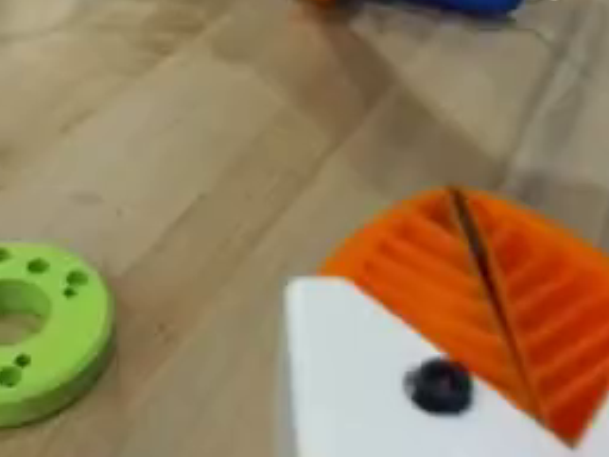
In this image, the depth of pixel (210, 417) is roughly 349 mm.
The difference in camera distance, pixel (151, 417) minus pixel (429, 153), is -156 mm.
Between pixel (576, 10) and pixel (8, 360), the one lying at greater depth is pixel (576, 10).
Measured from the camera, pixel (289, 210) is 451 mm away.
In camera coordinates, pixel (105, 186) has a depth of 452 mm.
